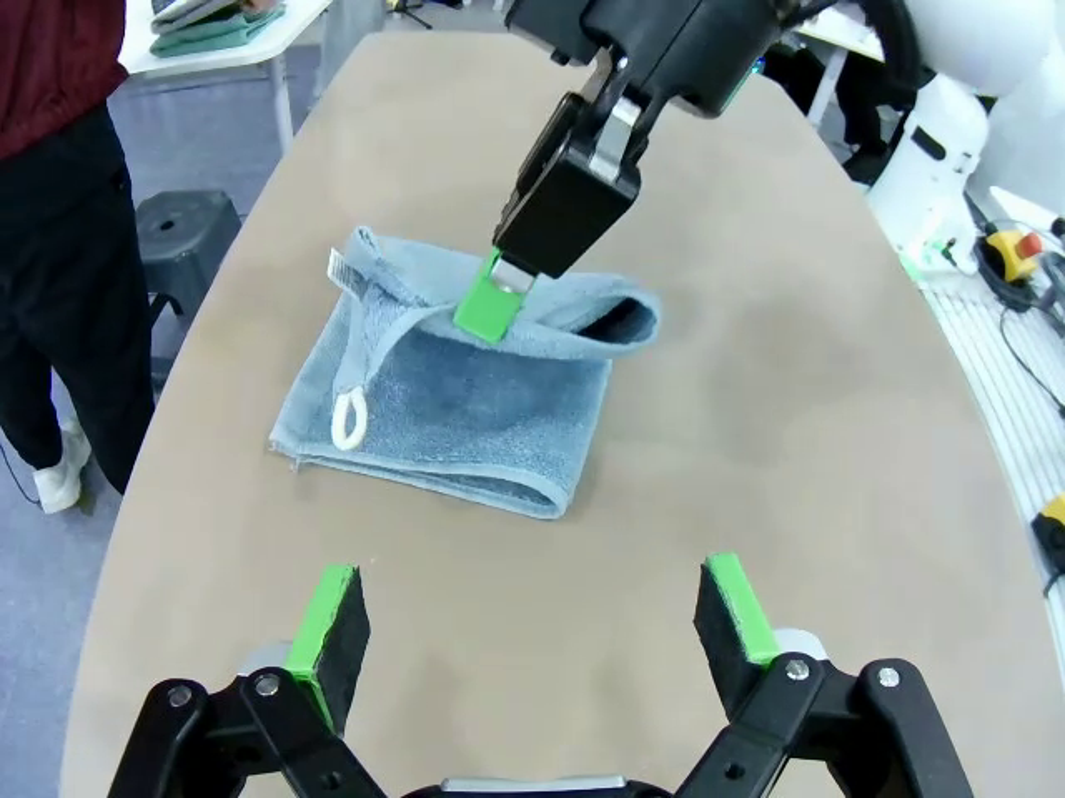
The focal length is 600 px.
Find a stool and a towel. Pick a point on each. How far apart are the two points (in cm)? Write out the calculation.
Stool: at (187, 233), depth: about 111.4 cm
Towel: at (450, 401), depth: about 34.5 cm
Gap in the image plane: about 78.5 cm
Depth gap = 111.4 - 34.5 = 76.9 cm
Distance = sqrt(gap in the image plane^2 + depth gap^2) = sqrt(78.5^2 + 76.9^2) = 109.9 cm
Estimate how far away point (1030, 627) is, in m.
0.28
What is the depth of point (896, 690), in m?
0.08
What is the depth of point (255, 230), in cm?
43.2
